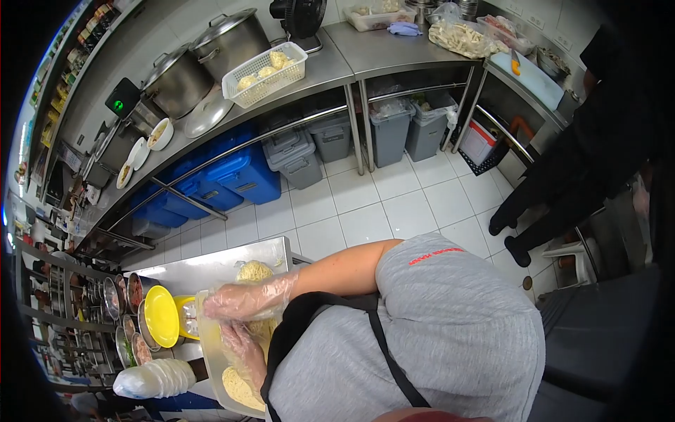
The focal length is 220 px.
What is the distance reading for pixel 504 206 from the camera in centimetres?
106.5

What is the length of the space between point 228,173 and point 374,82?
97.5 centimetres

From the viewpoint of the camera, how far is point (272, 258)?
53.3 centimetres

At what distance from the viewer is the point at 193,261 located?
58.2 cm

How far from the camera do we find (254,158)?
111.2 centimetres

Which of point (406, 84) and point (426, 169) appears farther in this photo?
point (426, 169)

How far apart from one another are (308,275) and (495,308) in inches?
9.46

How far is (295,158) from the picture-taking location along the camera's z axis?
1.130m

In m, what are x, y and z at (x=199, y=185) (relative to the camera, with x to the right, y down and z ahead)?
(-0.891, -0.185, 1.185)

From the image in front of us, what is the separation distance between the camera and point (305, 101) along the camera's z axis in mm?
1190

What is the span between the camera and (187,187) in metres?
1.094

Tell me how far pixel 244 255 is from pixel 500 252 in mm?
1471

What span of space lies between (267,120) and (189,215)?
113.0 cm

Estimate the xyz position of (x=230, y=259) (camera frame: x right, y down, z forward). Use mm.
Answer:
(-309, 130, 562)

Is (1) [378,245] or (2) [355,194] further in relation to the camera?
(2) [355,194]

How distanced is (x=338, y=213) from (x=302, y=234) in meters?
0.283

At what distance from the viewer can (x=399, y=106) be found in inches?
40.10

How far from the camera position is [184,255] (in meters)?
1.599

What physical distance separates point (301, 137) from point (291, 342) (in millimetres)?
1097

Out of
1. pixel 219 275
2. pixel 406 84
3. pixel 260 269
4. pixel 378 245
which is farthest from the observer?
pixel 406 84

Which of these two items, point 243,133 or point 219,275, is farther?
point 243,133

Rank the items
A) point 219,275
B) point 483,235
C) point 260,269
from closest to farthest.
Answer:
point 260,269 < point 219,275 < point 483,235

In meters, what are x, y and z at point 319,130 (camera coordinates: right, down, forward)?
(-0.101, -0.472, 1.159)
